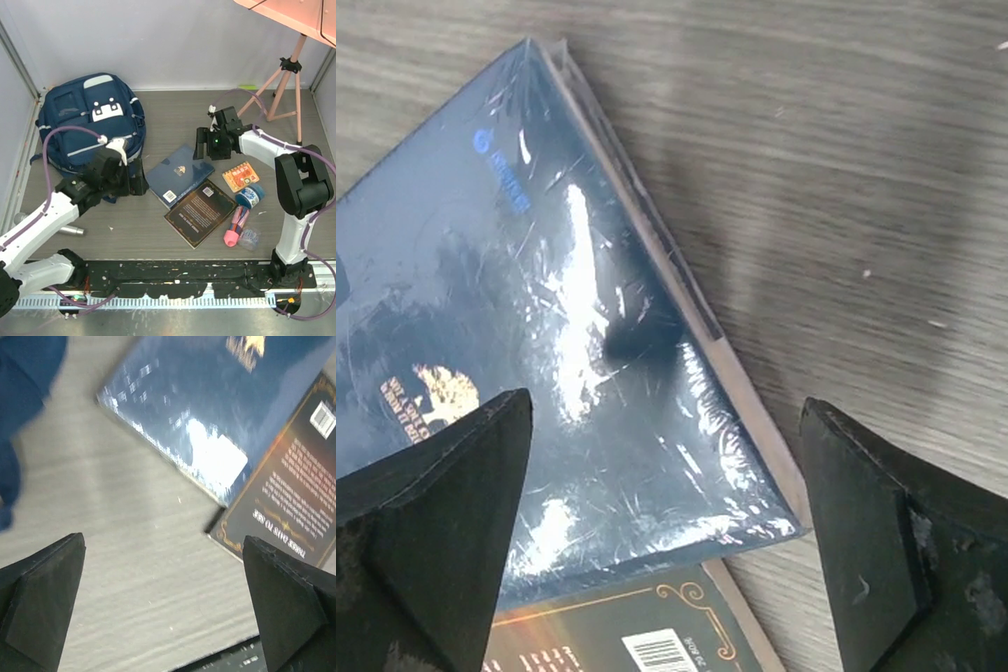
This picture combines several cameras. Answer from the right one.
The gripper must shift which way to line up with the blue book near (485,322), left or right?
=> left
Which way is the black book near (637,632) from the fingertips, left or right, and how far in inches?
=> 0.4 inches to the left
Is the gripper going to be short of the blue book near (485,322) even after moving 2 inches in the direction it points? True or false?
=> false
